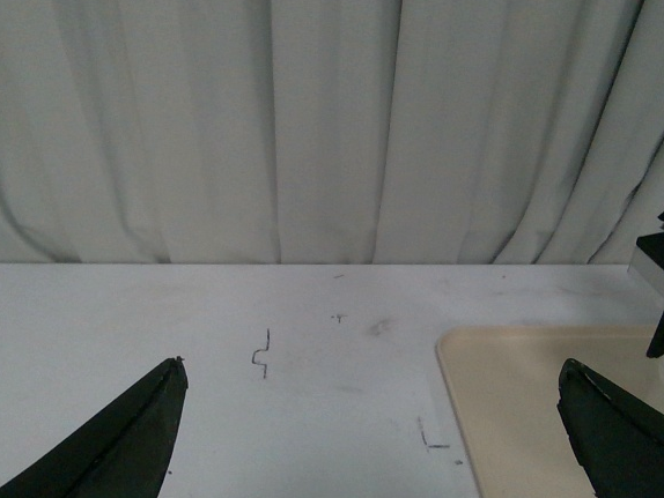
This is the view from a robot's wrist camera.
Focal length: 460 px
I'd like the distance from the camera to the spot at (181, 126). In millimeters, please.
469 mm
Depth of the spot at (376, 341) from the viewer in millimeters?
479 mm
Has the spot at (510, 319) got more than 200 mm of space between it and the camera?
Yes
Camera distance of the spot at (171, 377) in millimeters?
91 mm
